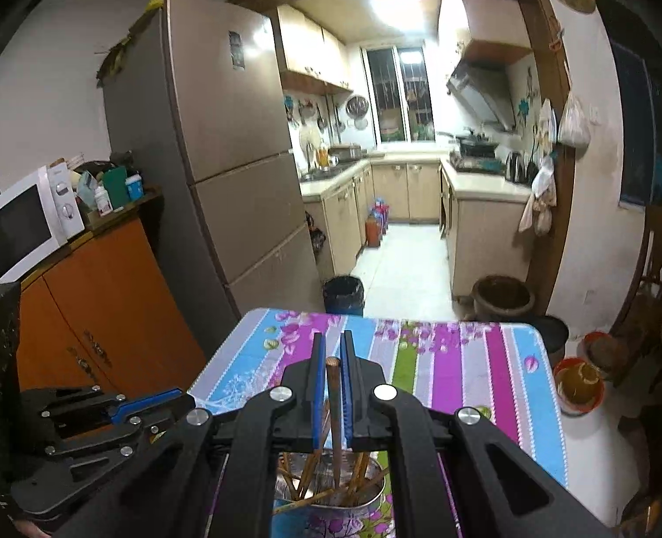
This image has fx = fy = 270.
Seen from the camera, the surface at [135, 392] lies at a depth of two feet.
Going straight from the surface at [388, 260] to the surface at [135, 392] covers seven feet.
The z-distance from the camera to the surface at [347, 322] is two feet.
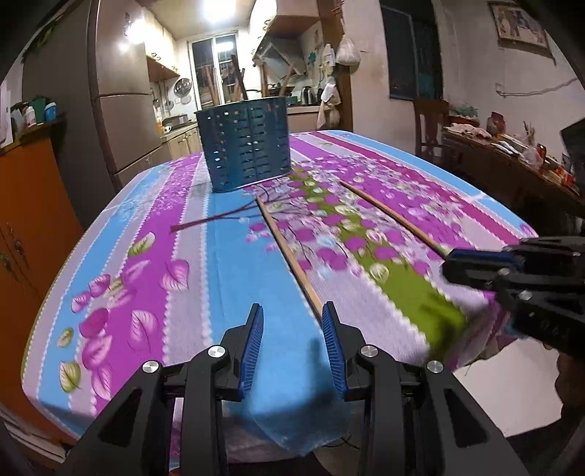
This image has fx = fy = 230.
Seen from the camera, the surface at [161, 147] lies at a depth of four feet.
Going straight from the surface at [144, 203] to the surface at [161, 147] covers three feet.
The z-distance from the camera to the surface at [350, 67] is four feet.
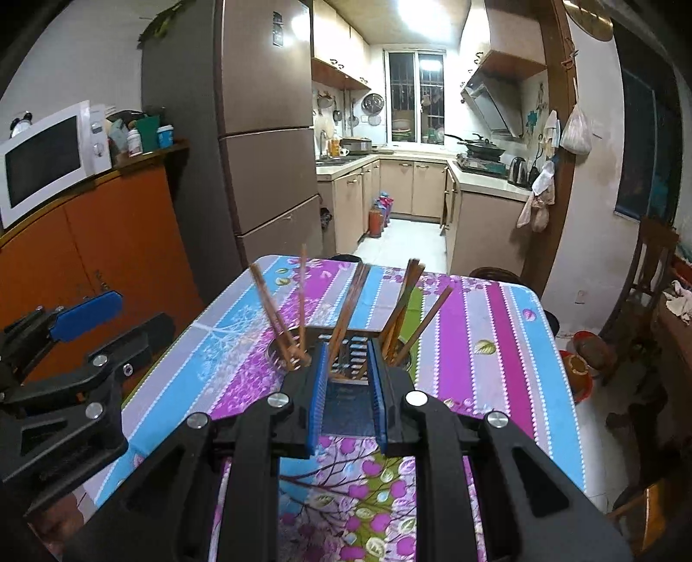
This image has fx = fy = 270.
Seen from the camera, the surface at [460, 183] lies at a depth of five feet.
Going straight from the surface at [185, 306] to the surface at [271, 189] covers two feet.
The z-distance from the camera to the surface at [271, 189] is three feet.
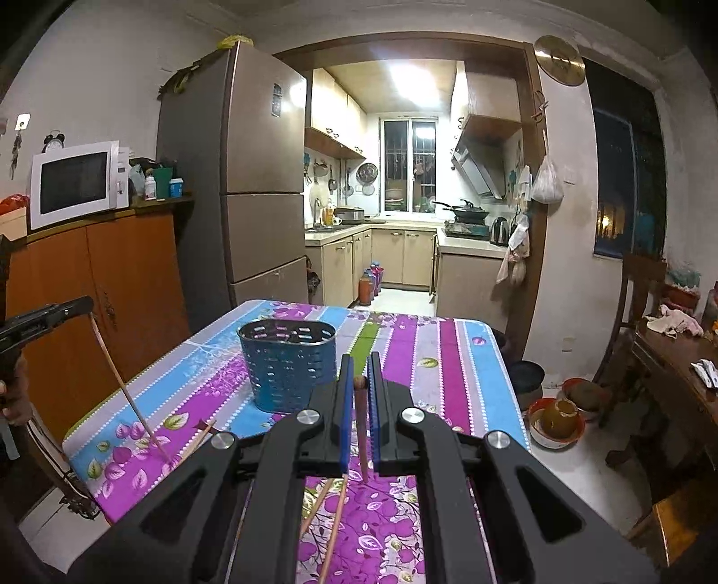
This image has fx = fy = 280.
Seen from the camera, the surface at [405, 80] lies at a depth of seven feet.
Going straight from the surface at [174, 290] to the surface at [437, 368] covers three feet.
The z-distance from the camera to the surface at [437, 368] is two feet.
